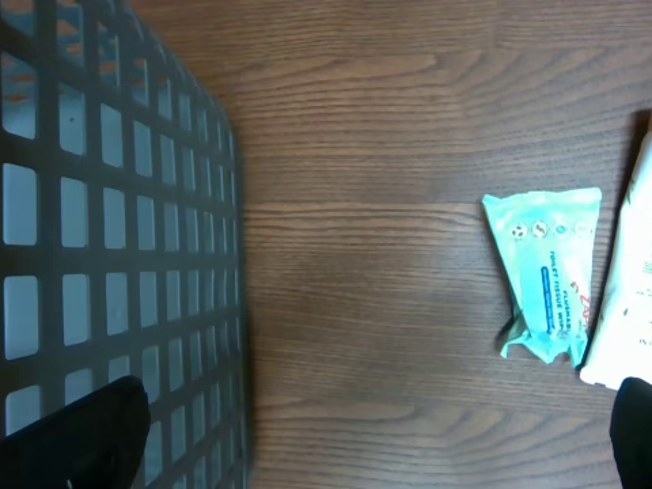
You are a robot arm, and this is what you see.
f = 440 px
how far is the green packet @ (541,222) in front of gripper along the direction its pointing
Round it. Tell me briefly. 0.22 m in the pointing direction.
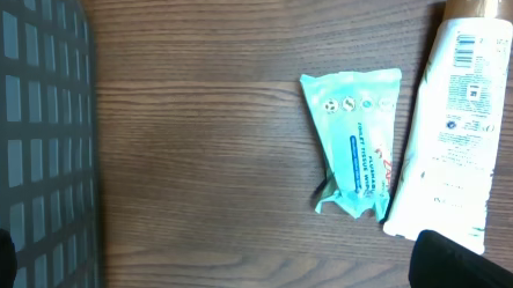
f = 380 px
how far is the barcode @ (466,39) in front of gripper along the direction its pointing
Round it. Tell me briefly. 0.22 m in the pointing direction.
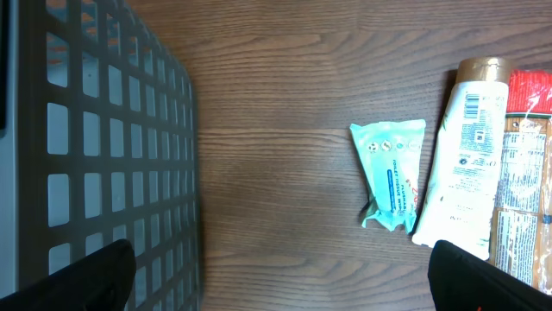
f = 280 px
how far is the tube @ (459,204) in front of gripper along the direction its pointing
Round it. Tell me briefly. 0.18 m in the pointing direction.
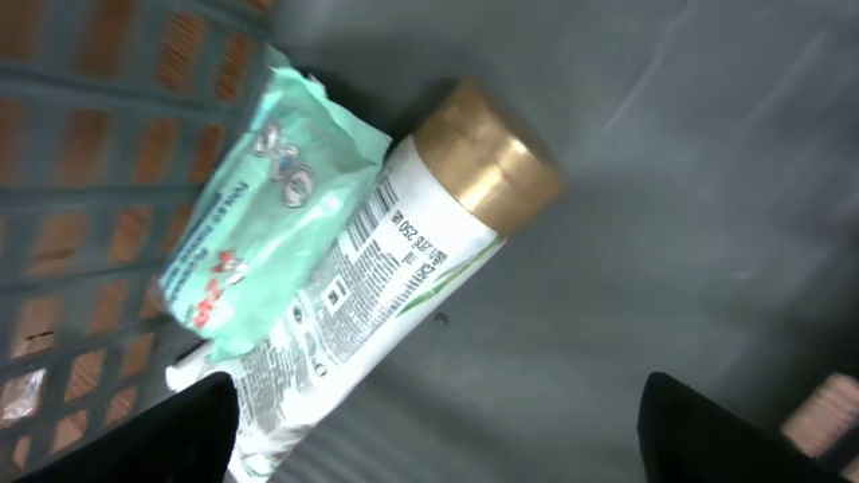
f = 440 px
how far is the teal pouch @ (293,179) in front of gripper along the direction its pointing
Round it. Tell me briefly. 0.07 m in the pointing direction.
